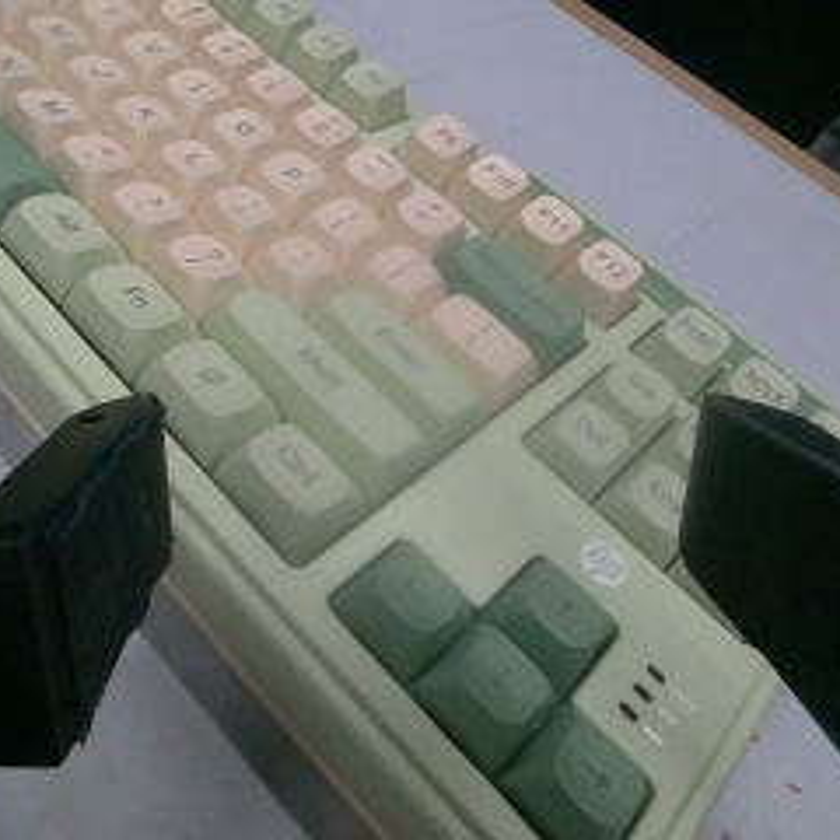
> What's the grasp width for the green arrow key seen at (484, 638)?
1.7 centimeters.
